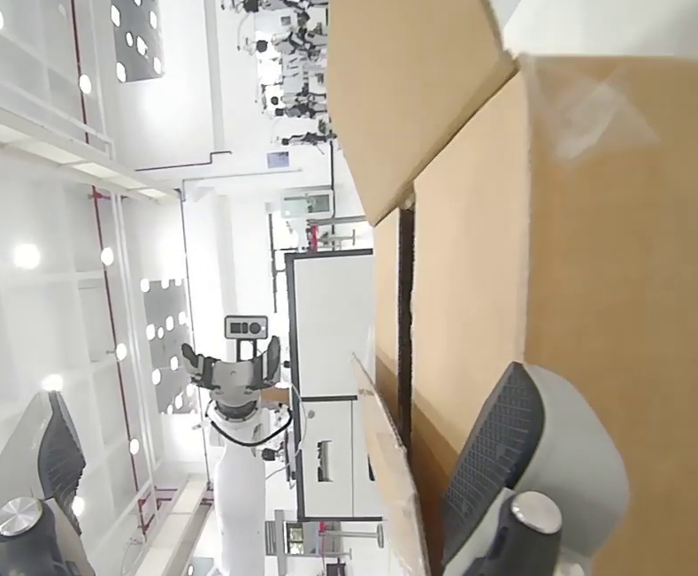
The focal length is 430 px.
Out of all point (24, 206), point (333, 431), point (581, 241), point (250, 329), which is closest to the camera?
point (581, 241)

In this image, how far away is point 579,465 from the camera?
0.089 metres

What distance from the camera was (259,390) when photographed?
0.586m

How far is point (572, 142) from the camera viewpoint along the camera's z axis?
0.132 meters

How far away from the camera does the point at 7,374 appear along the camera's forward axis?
12.934 feet

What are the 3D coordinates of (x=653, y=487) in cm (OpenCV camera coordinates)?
(8.6, 5.7, 12.9)

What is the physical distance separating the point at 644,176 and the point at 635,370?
5.5 cm

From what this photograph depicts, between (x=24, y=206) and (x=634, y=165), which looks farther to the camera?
(x=24, y=206)

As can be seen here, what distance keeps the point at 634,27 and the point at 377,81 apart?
199 millimetres

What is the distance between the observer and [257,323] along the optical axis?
64.4cm

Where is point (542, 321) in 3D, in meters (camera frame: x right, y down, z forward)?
(0.055, 0.012, 0.134)

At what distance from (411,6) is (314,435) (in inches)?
39.41

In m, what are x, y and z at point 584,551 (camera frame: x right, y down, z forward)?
(0.047, 0.054, 0.089)

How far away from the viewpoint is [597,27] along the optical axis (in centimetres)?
37.0

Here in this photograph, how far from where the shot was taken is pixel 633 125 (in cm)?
13.3

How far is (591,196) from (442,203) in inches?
3.03

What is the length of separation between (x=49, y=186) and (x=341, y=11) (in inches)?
236.39

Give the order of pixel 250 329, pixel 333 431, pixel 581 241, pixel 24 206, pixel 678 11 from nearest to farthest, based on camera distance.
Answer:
pixel 581 241, pixel 678 11, pixel 250 329, pixel 333 431, pixel 24 206

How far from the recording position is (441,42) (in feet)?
0.546

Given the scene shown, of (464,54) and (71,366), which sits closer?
(464,54)

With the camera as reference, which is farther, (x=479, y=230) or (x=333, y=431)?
(x=333, y=431)

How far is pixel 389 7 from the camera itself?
0.198m

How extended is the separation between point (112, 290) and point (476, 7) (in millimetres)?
6633
